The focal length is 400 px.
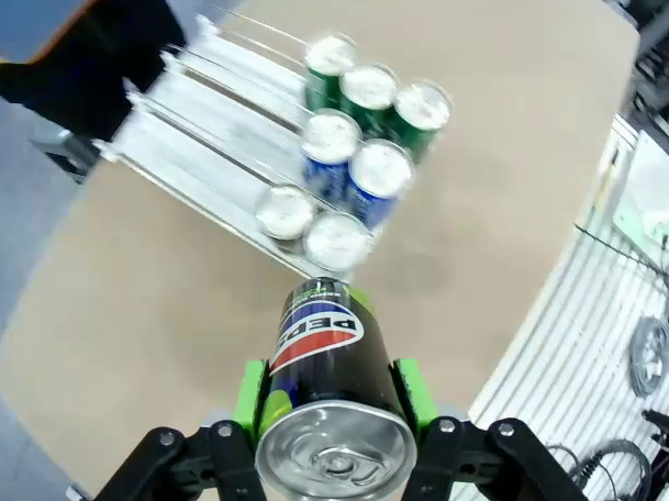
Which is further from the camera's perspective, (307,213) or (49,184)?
(49,184)

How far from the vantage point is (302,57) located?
1.635 feet

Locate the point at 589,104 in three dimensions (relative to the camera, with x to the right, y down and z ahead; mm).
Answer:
(396, -228, 496)

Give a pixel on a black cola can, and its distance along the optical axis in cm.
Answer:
(325, 357), 12.2 cm

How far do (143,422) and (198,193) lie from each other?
301 mm

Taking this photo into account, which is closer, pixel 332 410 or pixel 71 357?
pixel 332 410

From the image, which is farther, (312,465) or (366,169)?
(366,169)

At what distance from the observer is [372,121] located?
0.360 meters

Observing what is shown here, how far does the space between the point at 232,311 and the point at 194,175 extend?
0.176 metres

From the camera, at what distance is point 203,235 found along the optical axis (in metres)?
0.464

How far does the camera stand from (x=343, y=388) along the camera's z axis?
107 mm

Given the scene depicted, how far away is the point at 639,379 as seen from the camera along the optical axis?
554 millimetres

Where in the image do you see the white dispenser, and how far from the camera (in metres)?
[194,106], 0.484 metres

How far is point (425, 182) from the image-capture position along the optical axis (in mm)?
475

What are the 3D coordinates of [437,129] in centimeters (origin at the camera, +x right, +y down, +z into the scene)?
(9.4, -11.1, 34.2)

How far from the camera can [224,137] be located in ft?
1.564

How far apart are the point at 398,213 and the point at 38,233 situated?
1621 mm

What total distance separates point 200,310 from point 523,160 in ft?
1.502

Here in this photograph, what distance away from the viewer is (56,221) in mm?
1375
